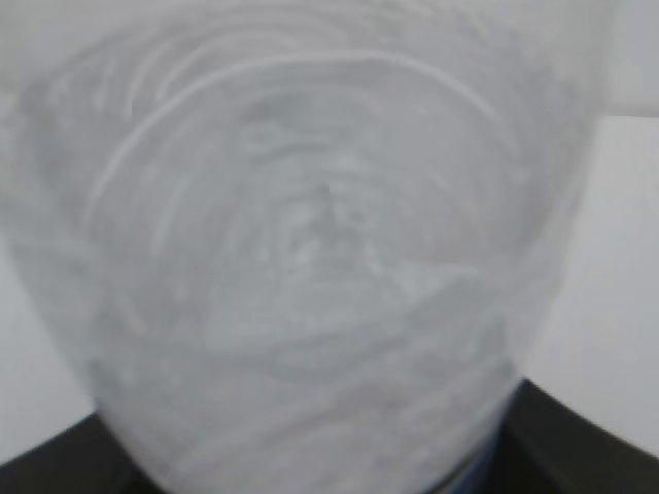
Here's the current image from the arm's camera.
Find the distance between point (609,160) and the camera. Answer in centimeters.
around 35.6 cm

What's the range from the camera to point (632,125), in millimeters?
around 390 mm

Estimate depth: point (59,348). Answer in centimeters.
around 25.3 cm

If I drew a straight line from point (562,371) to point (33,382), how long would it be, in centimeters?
around 24.4 cm

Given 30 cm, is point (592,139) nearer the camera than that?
nope

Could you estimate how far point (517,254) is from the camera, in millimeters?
around 284 mm

